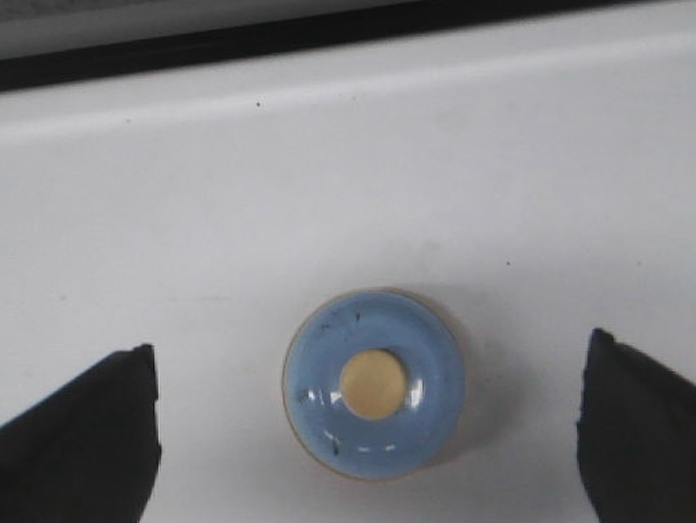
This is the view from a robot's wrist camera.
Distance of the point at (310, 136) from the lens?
260mm
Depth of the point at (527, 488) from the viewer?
233mm
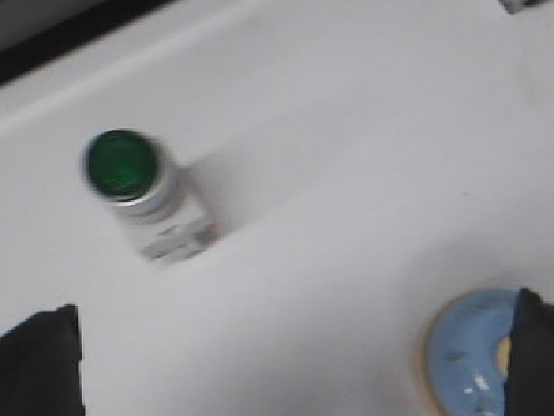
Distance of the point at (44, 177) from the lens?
301mm
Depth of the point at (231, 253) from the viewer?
286mm
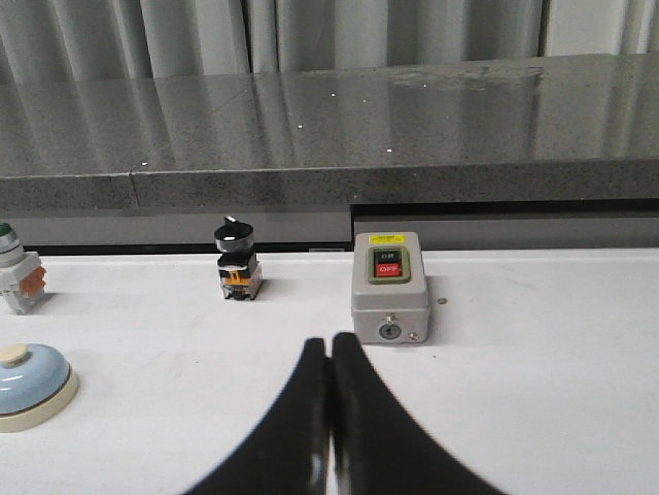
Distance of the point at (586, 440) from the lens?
306mm
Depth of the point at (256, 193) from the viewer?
507mm
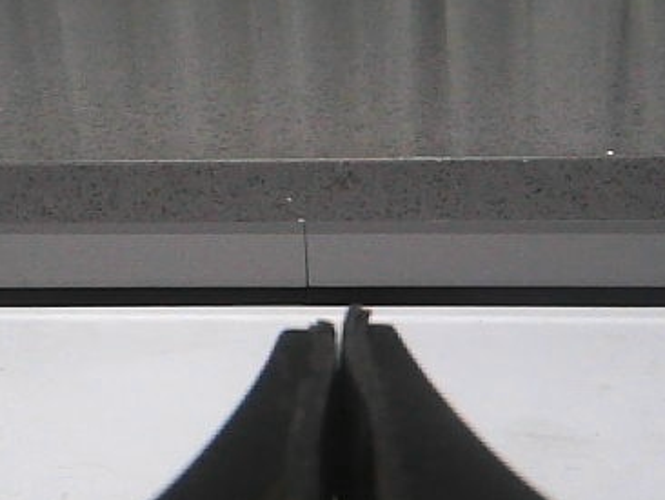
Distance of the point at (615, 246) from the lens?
531mm
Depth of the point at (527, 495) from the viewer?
78mm
